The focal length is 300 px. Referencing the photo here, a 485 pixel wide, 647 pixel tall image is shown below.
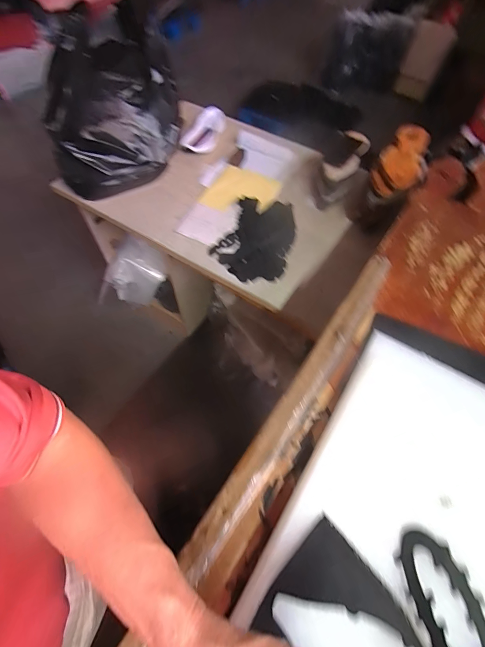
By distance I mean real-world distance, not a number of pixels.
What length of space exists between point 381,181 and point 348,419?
0.67 m

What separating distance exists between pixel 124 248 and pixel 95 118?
51.9 centimetres

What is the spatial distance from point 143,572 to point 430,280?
0.61 m

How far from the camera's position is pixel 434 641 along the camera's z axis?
0.937 feet

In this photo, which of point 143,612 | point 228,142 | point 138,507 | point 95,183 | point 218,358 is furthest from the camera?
point 218,358

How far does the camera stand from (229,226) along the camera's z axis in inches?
34.45

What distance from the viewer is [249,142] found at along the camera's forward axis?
1.09 metres

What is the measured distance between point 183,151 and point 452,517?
1.15 m

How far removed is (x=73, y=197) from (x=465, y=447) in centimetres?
111.2

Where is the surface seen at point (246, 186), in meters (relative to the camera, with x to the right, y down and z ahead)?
(0.012, -0.435, 0.957)

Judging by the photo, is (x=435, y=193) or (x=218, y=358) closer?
(x=435, y=193)

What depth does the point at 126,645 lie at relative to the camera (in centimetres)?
30.9

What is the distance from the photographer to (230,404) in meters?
1.29

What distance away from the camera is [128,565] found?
226 millimetres

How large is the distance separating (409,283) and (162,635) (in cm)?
58.8

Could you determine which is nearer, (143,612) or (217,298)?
(143,612)

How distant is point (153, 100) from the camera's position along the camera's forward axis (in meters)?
0.83

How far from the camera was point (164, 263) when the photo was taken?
126.3cm

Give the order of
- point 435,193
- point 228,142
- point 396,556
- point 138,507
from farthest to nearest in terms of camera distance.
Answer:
point 228,142, point 435,193, point 396,556, point 138,507

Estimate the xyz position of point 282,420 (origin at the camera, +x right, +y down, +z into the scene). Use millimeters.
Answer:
(55, 135, 418)

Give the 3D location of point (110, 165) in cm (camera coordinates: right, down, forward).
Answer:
(-37.1, -44.2, 84.8)

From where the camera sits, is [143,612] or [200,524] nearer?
[143,612]

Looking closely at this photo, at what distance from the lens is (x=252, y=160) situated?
3.456ft
